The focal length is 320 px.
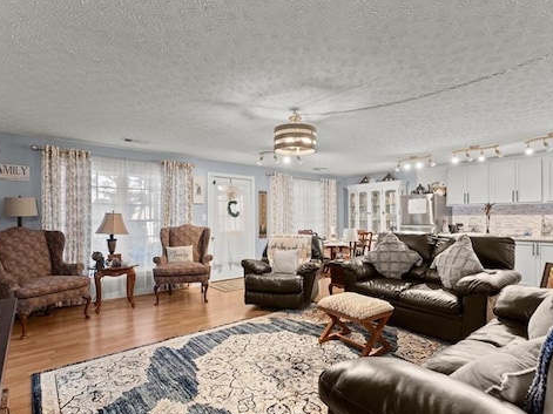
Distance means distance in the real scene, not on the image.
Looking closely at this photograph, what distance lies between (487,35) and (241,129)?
8.77 ft

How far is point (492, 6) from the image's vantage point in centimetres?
163

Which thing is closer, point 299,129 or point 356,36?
point 356,36

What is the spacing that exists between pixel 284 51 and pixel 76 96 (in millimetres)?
2062

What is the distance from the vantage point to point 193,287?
18.0 ft

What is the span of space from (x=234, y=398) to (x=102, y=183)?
13.3 ft

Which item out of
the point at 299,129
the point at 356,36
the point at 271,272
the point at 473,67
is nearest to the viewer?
the point at 356,36

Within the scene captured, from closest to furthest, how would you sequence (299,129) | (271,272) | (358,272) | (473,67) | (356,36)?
(356,36)
(473,67)
(299,129)
(358,272)
(271,272)

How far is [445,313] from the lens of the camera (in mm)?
2820

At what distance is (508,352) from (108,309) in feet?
14.7

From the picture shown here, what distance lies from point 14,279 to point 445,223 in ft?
22.4

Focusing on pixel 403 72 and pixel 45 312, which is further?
pixel 45 312

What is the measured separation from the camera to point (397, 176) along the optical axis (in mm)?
7250

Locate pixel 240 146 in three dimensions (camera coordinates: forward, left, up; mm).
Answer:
(4842, 529, 906)

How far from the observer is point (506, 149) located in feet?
16.1

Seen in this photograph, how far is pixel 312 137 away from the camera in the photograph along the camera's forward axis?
310cm

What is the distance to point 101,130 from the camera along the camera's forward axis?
13.6 ft

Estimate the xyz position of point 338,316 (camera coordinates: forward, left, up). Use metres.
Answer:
(2.72, -0.55, -0.96)

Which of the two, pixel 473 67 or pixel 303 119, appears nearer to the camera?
pixel 473 67

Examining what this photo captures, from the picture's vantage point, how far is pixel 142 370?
249 cm

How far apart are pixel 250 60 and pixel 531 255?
518cm

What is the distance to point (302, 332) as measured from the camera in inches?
125

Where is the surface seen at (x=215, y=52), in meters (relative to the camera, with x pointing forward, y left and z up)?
(2.16, 0.39, 1.01)
